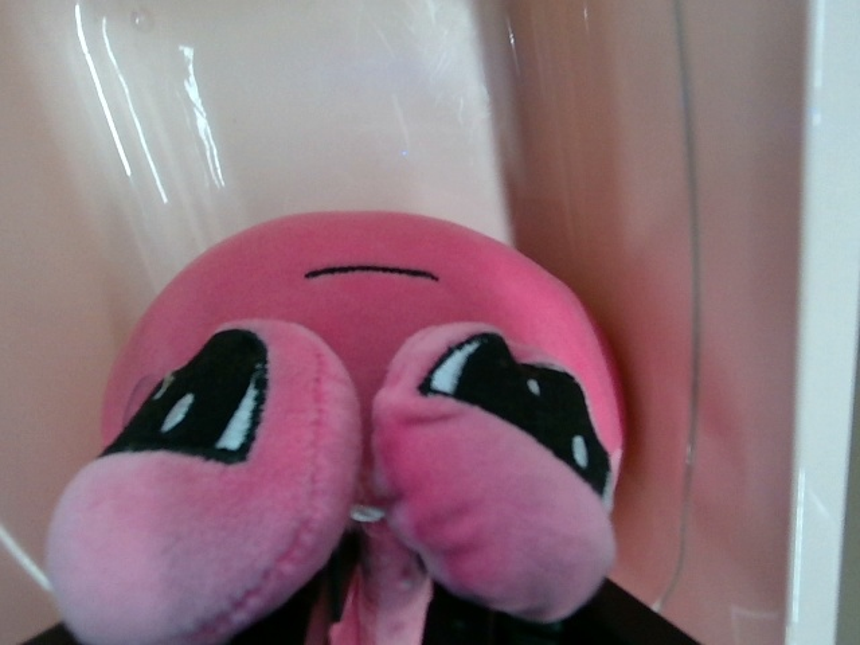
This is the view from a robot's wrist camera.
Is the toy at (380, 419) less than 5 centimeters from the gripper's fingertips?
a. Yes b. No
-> b
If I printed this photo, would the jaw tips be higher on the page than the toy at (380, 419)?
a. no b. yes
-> a
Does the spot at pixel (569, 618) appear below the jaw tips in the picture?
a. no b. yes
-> b
